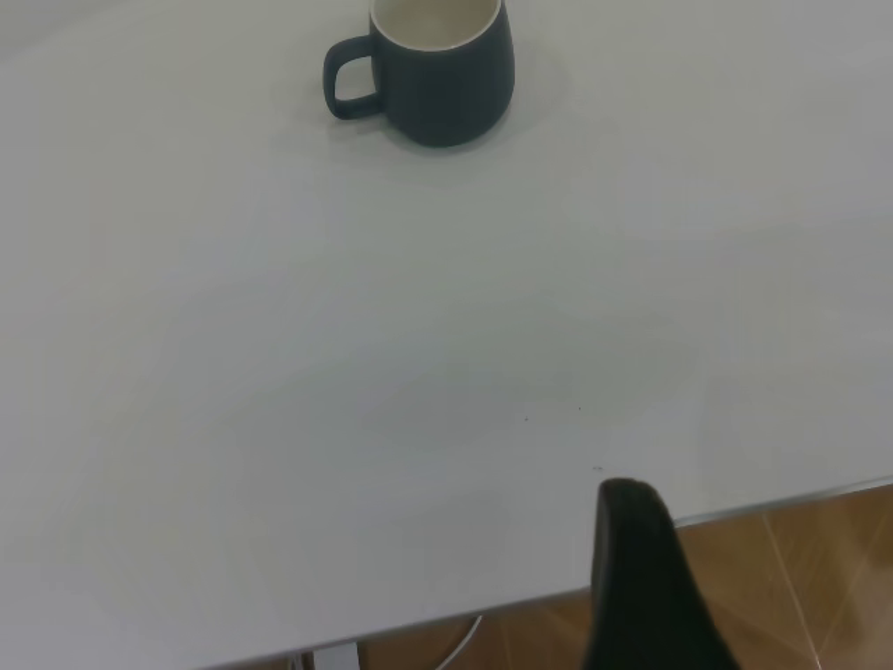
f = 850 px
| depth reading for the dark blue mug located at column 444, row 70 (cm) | 50.6 |
